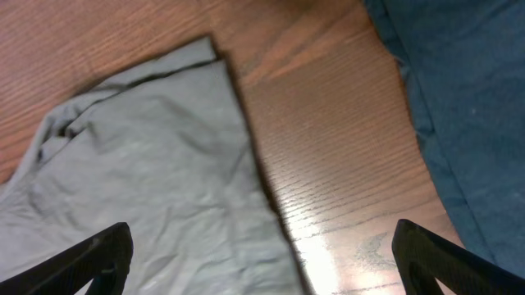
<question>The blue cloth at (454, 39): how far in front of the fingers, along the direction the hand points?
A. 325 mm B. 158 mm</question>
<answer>B</answer>
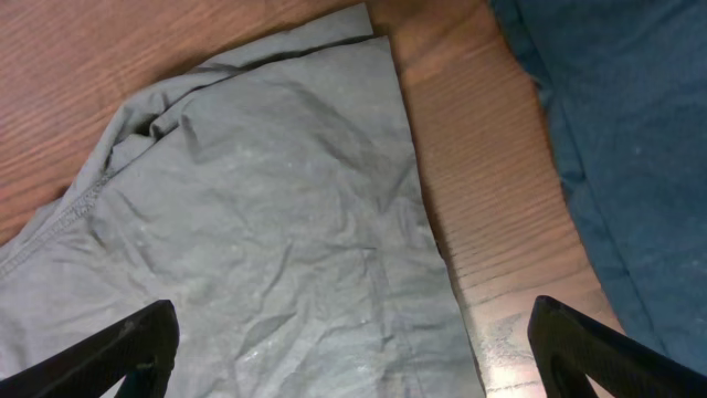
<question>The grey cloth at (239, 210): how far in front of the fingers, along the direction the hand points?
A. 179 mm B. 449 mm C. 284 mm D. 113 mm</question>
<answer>A</answer>
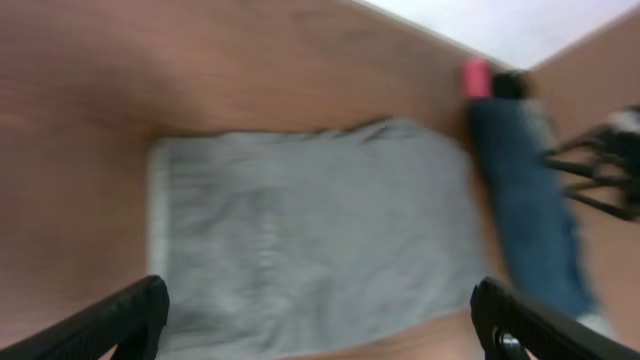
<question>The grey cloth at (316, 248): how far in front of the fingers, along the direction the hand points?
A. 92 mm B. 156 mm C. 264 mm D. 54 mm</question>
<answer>C</answer>
